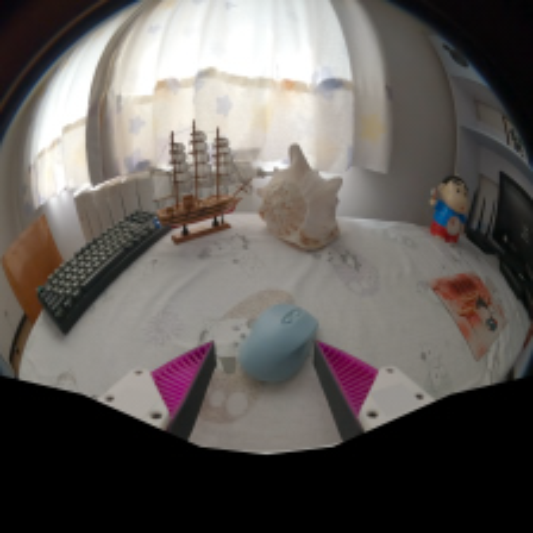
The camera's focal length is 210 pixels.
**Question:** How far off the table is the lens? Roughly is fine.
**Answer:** about 0.20 m

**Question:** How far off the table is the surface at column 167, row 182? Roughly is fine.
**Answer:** about 0.13 m

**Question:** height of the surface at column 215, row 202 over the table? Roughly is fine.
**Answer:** about 0.06 m

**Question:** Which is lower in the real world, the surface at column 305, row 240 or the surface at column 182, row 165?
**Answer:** the surface at column 305, row 240

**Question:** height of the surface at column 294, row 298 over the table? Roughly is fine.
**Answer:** about 0.00 m

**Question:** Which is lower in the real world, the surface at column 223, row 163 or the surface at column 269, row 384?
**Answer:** the surface at column 269, row 384

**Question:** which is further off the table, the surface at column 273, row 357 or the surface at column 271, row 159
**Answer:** the surface at column 271, row 159

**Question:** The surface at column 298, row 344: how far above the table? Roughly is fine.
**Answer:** about 0.03 m

